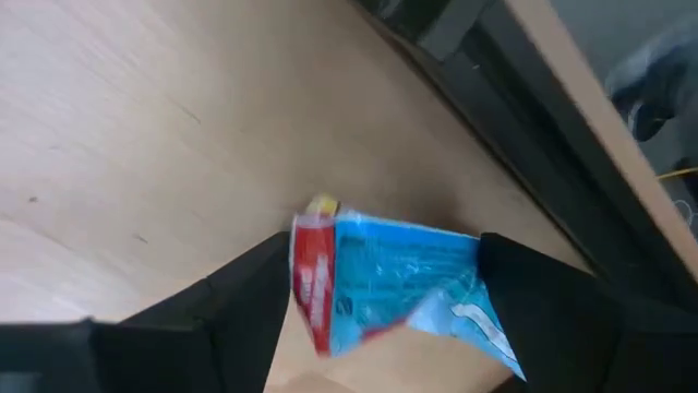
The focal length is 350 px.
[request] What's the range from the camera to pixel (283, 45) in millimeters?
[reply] 88
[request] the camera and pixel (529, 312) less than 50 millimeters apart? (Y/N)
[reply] N
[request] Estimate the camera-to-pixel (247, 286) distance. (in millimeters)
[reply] 71
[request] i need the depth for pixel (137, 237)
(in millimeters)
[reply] 104
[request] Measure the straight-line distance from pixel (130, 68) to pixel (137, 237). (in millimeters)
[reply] 49
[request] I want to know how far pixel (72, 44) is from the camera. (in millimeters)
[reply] 82
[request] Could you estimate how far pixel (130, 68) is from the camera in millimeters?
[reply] 85
